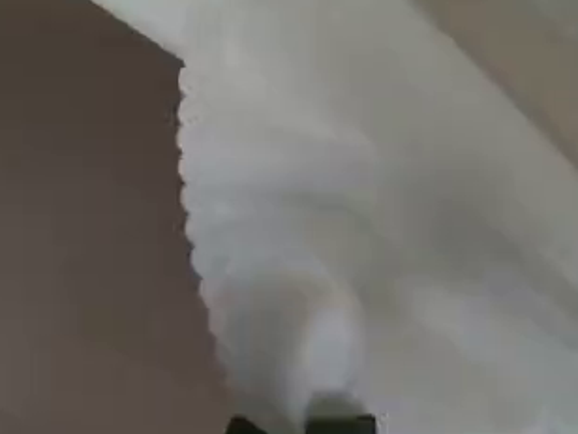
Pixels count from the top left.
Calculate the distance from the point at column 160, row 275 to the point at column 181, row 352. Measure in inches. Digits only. 1.9
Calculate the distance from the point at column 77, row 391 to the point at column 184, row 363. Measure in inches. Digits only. 3.2
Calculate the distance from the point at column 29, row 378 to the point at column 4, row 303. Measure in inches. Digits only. 2.4
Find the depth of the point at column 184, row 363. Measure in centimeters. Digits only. 32.1
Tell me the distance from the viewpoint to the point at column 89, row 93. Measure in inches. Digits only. 9.1
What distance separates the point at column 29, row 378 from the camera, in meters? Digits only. 0.377
